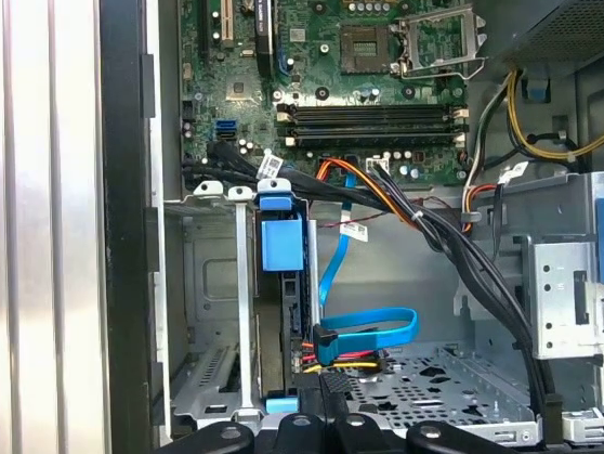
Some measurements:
For this image, determine the depth of the spot at pixel (435,190). In cm, please. -> 38.2
Am I right that the drive cage at (243,288) is closer to the camera than the motherboard at (360,60), or not? Write 1 for yes and 0 for no. -> 1
Distance, the drive cage at (243,288) to the motherboard at (360,60)? In cm, please. -> 24.2
For the spot at pixel (568,144) and the spot at pixel (191,170), whose distance to the camera is larger? -> spot at pixel (568,144)
From the camera, how far is the spot at pixel (248,134)? In cm, please. -> 36.2
Does the gap between the lens and the spot at pixel (583,22) exceed 10 centimetres? Write 1 for yes and 0 for no. -> 1
Give an estimate of the distance between the spot at pixel (248,134) and the spot at pixel (96,182). In cm, please. -> 14.1
What's the distance to the spot at pixel (411,129) from the camera position? In cm, please. -> 36.3
